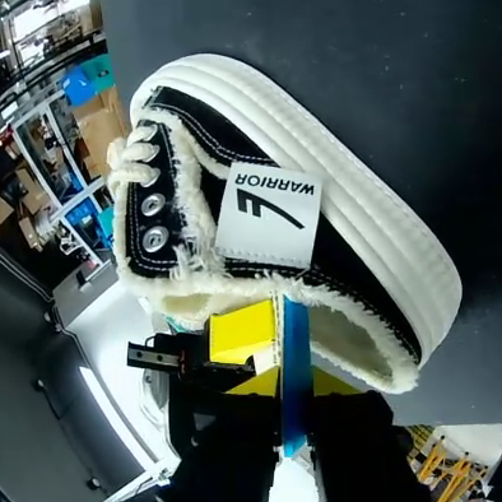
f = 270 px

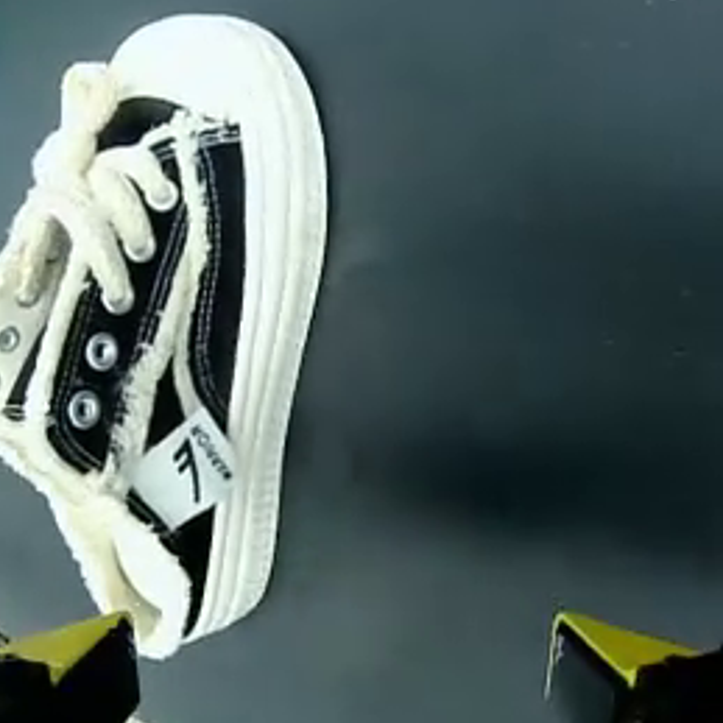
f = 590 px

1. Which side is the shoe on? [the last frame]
Left
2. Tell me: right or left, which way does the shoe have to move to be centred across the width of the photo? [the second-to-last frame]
Left
